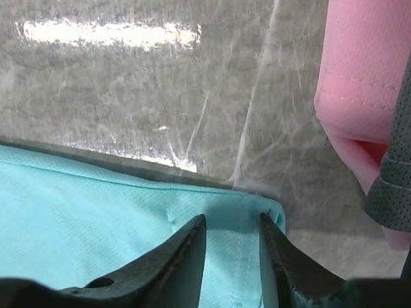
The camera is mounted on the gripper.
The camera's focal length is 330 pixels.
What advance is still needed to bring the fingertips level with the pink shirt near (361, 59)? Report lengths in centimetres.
1.2 cm
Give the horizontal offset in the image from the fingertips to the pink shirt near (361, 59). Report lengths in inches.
right: 1.6 in
